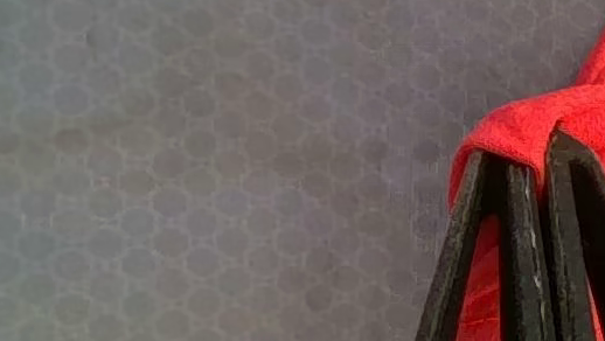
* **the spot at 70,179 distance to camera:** 6.6 in.
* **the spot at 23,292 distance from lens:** 6.6 in.
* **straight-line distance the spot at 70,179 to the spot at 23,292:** 1.0 in.
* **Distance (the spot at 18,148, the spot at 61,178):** 0.4 in.
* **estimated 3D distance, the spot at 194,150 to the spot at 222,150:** 0.2 in.
